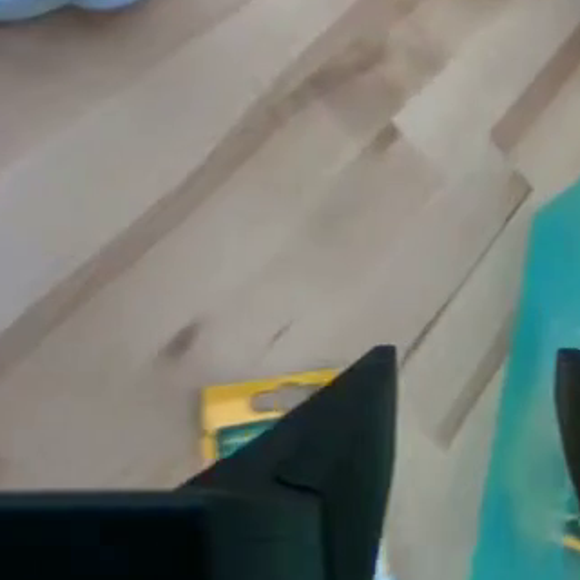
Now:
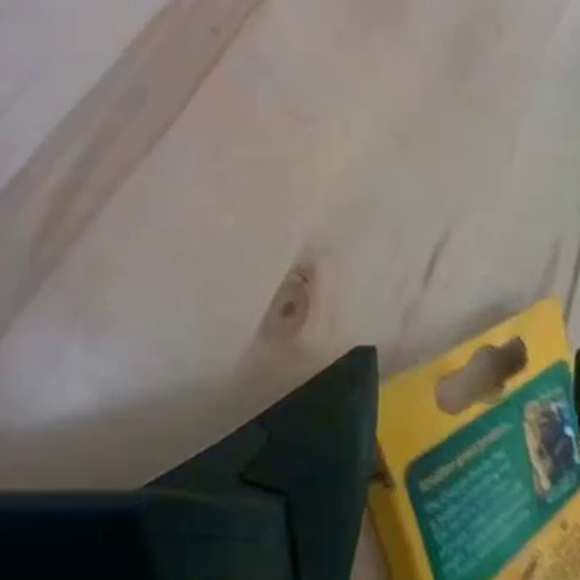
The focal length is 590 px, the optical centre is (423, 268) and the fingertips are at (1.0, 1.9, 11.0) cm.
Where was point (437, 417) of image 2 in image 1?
[246, 411]
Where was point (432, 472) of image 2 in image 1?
[235, 435]
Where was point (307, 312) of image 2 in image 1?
[186, 351]
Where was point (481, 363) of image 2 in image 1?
[288, 392]
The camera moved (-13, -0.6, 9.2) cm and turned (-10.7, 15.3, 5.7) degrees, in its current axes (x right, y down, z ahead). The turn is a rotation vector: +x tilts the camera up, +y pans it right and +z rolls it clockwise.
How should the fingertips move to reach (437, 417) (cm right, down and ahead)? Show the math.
In image 1: (246, 411)
Lens distortion: small
Without the rotation = (246, 411) rotated by (10.7, -15.3, -5.7) degrees = (76, 335)
Disparity in x = 76 - 437 = -361 px
Pixels from centre = 76 - 423 = -347 px
Depth = (focal length * move right - pixels from centre * move ahead) / disparity = (590 * (-13) - (-347) * 9.2) / (-361) = (-7670 - (-3192.4)) / (-361) = -4477.6 / (-361) = 12.4 cm
Right of the camera = (x - centre x) * depth / focal length = (437 - 423) * 12.4 / 590 = 0.3 cm
Down from the camera = (y - centre y) * depth / focal length = (417 - 268) * 12.4 / 590 = 3.1 cm
Offset = (right, down, depth) - fingertips = (0.3, 3.1, 12.4) - (1.0, 1.9, 11.0) = (-0.7, 1.2, 1.4) cm
Is that point where the fingertips would close? maybe
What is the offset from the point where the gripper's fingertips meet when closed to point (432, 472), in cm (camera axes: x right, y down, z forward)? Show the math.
In image 1: (235, 435)
Lens distortion: small
Without the rotation = (235, 435) rotated by (10.7, -15.3, -5.7) degrees = (67, 361)
Disparity in x = 67 - 432 = -365 px
Pixels from centre = 67 - 423 = -356 px
Depth = (focal length * move right - pixels from centre * move ahead) / disparity = (590 * (-13) - (-356) * 9.2) / (-365) = (-7670 - (-3275.2)) / (-365) = -4394.8 / (-365) = 12.0 cm
Right of the camera = (x - centre x) * depth / focal length = (432 - 423) * 12.0 / 590 = 0.2 cm
Down from the camera = (y - centre y) * depth / focal length = (472 - 268) * 12.0 / 590 = 4.1 cm
Offset = (right, down, depth) - fingertips = (0.2, 4.1, 12.0) - (1.0, 1.9, 11.0) = (-0.8, 2.2, 1.0) cm
Is that point where the fingertips would close? no
